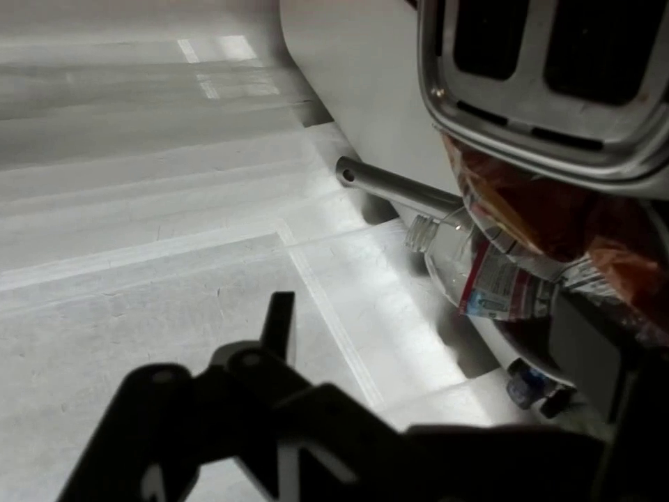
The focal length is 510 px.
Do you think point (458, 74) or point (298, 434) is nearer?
point (298, 434)

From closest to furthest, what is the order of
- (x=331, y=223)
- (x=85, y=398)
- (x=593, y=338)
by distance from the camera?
(x=593, y=338), (x=85, y=398), (x=331, y=223)

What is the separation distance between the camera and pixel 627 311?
0.289m

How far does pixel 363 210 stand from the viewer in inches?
23.81

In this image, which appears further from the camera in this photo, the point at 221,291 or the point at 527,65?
the point at 221,291

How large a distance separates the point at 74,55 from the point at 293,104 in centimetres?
26.9

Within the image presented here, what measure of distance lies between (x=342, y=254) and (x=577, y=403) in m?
0.263

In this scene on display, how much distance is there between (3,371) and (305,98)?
488 mm

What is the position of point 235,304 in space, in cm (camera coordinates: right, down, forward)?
(-9.3, 5.0, 47.7)

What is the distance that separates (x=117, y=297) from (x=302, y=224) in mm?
205

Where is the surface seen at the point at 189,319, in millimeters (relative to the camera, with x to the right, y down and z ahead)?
(-129, 61, 455)

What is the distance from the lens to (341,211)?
59.3cm

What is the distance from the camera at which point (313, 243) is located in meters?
0.552

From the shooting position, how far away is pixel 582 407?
0.424m

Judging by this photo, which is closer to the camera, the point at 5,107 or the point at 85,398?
the point at 85,398

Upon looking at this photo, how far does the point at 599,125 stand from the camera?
175mm

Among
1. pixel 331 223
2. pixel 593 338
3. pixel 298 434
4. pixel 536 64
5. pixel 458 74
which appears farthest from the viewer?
pixel 331 223

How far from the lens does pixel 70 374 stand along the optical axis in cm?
40.2

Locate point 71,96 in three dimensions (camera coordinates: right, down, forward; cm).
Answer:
(-29.4, -17.3, 56.9)

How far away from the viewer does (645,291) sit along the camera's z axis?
252mm

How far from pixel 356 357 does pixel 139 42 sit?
19.27 inches

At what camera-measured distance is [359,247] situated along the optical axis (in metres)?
0.568

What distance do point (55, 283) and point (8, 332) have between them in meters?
0.054
